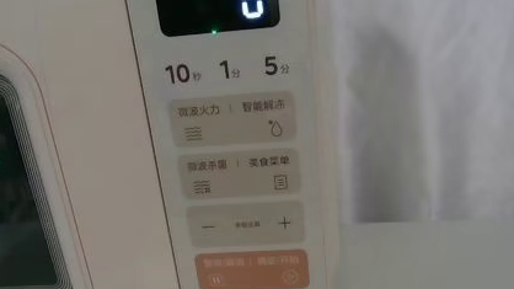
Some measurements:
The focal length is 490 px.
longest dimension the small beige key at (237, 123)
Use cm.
Around 5.7 centimeters

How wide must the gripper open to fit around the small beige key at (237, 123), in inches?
Around 0.9 inches

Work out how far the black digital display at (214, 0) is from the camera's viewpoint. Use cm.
Around 20.5 centimeters

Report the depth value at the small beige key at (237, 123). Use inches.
Around 8.8 inches

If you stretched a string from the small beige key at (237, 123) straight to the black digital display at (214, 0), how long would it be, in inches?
Around 2.1 inches

